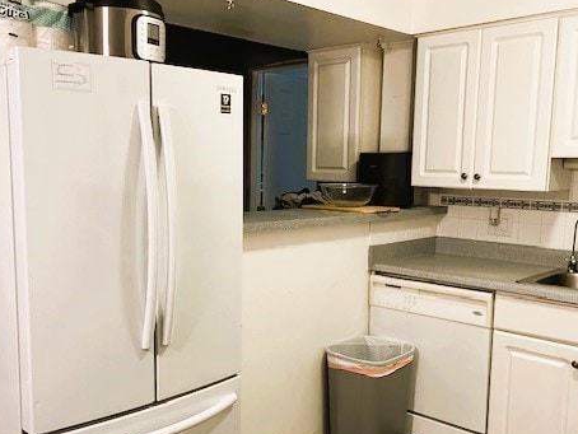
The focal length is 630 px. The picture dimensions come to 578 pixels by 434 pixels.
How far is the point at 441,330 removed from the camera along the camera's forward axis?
9.80ft

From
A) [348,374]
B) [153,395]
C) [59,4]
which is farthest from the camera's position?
[348,374]

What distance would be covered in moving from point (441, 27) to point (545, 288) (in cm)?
138

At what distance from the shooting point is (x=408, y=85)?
3.49 m

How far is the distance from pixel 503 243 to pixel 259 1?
180cm

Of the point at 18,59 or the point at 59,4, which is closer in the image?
the point at 18,59

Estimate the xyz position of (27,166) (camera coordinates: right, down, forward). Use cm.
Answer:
(-68, -13, 160)

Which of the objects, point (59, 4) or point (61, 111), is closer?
point (61, 111)

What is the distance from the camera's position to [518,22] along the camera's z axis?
9.79 feet

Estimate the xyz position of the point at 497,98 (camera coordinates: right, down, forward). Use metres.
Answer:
(0.98, -0.56, 3.08)

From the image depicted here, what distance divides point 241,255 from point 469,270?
53.6 inches

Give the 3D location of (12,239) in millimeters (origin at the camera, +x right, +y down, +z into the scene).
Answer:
(-744, 61, 1652)

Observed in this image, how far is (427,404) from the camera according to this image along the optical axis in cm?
305

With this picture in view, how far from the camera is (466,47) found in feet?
10.4

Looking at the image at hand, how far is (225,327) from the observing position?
2.14 meters

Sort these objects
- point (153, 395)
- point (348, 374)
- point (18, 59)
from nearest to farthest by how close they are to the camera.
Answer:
point (18, 59) < point (153, 395) < point (348, 374)

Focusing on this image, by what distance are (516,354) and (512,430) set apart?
34cm

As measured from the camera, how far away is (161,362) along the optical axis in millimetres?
1924

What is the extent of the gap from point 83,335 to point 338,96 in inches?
90.2

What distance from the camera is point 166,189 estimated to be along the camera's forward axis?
1.86 meters

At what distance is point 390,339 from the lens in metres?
3.16

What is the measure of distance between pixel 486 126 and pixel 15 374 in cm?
238
